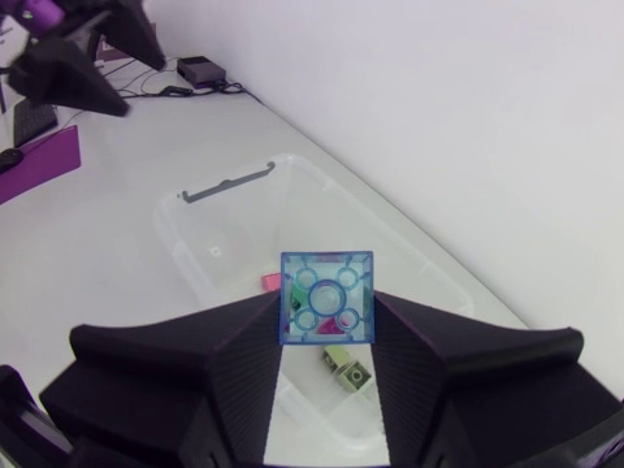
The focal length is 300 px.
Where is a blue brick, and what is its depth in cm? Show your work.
Location: (326, 298)
Edge pixels: (326, 252), (326, 343)
Apparent size = 343 - 252 = 91 px
Actual size ≈ 3.2 cm
Depth = focal length * actual size / apparent size = 300 * 3.2 / 91 = 10.5 cm
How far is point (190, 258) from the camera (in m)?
0.22
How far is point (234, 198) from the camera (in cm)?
32.8
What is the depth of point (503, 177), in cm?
44.5
